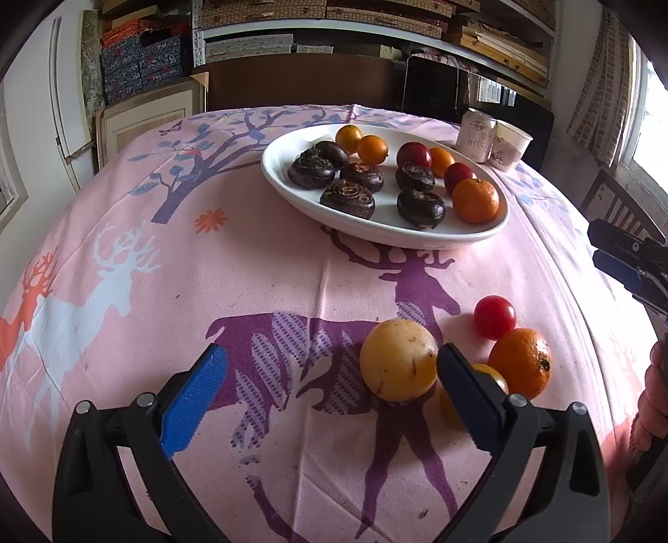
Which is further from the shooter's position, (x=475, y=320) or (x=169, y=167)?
(x=169, y=167)

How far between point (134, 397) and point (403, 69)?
1.286 meters

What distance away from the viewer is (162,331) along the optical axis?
0.134 meters

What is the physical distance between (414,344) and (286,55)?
1.184 metres

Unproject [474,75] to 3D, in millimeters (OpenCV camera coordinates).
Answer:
(1440, -1988, 1669)

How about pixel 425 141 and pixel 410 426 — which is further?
pixel 425 141

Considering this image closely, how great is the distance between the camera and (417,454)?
0.100m

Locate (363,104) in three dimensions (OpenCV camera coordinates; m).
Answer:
(0.145, -0.751, 0.947)

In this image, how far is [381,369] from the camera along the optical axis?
107mm

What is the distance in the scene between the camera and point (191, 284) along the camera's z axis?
16.0 cm

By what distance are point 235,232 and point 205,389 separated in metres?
0.138

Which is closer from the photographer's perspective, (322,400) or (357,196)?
(322,400)

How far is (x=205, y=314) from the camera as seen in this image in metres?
0.146

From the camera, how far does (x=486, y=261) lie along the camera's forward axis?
0.198m

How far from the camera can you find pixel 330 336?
0.145m

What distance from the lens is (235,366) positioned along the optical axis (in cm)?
12.7

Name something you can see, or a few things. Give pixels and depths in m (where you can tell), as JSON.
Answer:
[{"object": "wooden chair", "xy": [618, 209]}, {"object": "mandarin", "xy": [520, 361], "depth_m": 0.108}, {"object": "large yellow fruit", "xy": [399, 366], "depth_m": 0.104}, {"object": "cherry tomato", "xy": [495, 316], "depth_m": 0.136}, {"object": "small yellow fruit", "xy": [497, 378]}, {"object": "white oval plate", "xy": [281, 174]}]

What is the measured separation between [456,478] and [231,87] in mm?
1275
